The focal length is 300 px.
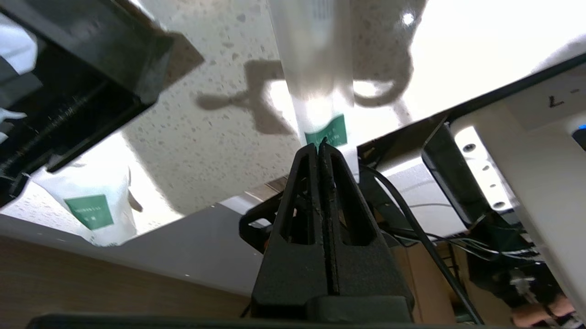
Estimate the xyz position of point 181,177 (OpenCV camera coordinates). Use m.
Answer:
(-0.093, 0.008, 0.247)

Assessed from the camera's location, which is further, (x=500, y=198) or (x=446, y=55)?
(x=500, y=198)

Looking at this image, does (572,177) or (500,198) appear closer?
(572,177)

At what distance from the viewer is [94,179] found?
0.724 ft

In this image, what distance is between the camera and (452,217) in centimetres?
33.4

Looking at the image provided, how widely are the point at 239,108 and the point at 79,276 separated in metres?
1.321

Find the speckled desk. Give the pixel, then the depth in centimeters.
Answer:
(220,114), 18.8 centimeters

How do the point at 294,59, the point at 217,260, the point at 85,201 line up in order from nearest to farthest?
the point at 294,59 < the point at 85,201 < the point at 217,260

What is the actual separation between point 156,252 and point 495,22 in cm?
127.7

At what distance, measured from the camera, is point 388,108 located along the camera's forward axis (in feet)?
0.611

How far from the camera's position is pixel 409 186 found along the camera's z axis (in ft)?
1.014

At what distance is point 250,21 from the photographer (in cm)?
14.0

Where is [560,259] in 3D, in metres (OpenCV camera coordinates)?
(0.149, 0.051, 0.165)

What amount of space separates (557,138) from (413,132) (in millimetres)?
110

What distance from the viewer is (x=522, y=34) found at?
0.147 metres

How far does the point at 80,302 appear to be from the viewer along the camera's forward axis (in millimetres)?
1120

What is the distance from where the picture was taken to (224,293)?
1.563 metres

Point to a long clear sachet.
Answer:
(315, 68)
